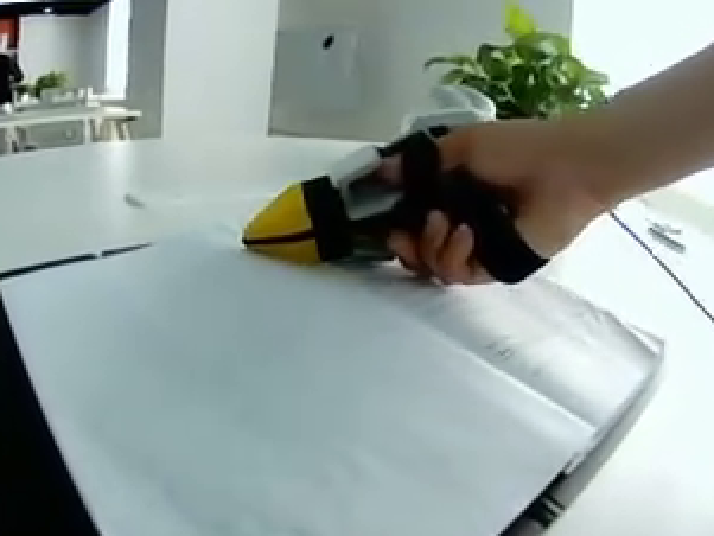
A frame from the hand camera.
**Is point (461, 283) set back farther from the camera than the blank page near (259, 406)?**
yep

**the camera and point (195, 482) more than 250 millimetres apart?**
nope

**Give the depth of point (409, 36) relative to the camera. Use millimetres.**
2949 millimetres

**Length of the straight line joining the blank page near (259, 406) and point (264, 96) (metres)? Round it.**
3.18 metres

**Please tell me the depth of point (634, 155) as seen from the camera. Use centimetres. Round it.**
24 centimetres

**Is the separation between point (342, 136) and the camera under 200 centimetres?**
nope

